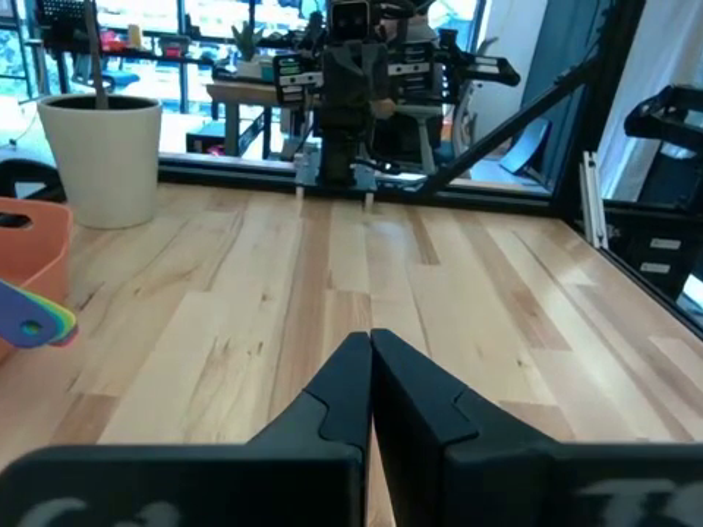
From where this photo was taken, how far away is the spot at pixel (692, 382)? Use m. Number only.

0.418

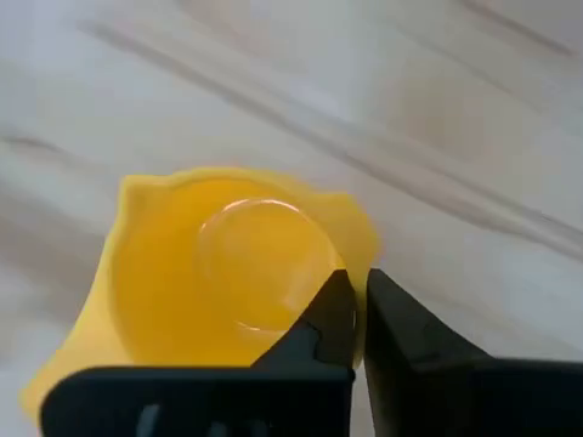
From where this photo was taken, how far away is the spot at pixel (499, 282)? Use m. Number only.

0.133

